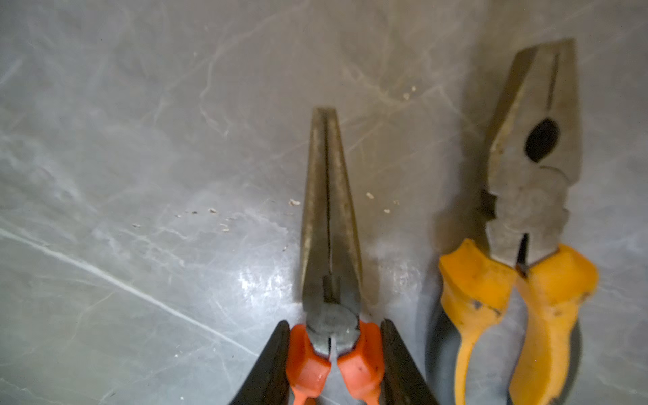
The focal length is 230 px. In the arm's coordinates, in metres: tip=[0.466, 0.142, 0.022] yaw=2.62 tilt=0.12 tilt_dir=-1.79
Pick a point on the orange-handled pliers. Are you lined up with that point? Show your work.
Orange-handled pliers: pixel (374, 359)
Spot straight below the gripper: (332, 333)
Offset right in the image ~ 0.014 m
Offset up in the image ~ 0.009 m (measured in the arm's xy plane; from this camera angle, the point appears below the landing spot)
Image right, in the arm's axes = (cos(yaw), sin(yaw)) = (cos(2.62), sin(2.62)) = (-0.867, 0.498)
Image up, in the arm's axes = (-sin(yaw), cos(yaw)) = (-0.498, -0.867)
Move = offset right * image right + offset up * image up = 0.014 * (-0.867, 0.498) + 0.009 * (-0.498, -0.867) = (-0.017, -0.001) m
Target = tip + move = (0.466, 0.142) + (-0.017, -0.001) = (0.449, 0.141) m
Length of the move = sqrt((-0.017)**2 + (-0.001)**2) = 0.017 m
Lined up (within 0.02 m)? 0.017 < 0.02, so yes
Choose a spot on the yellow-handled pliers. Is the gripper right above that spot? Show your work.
Yellow-handled pliers: pixel (534, 132)
Spot straight below the gripper: (332, 333)
Offset right in the image ~ 0.058 m
Offset up in the image ~ 0.076 m
Image right, in the arm's axes = (cos(yaw), sin(yaw)) = (cos(2.62), sin(2.62)) = (-0.867, 0.498)
Image up, in the arm's axes = (-sin(yaw), cos(yaw)) = (-0.498, -0.867)
Move = offset right * image right + offset up * image up = 0.058 * (-0.867, 0.498) + 0.076 * (-0.498, -0.867) = (-0.088, -0.037) m
Target = tip + move = (0.466, 0.142) + (-0.088, -0.037) = (0.378, 0.105) m
Length of the move = sqrt((-0.088)**2 + (-0.037)**2) = 0.095 m
Lined up (within 0.02 m)? 0.095 >= 0.02, so no
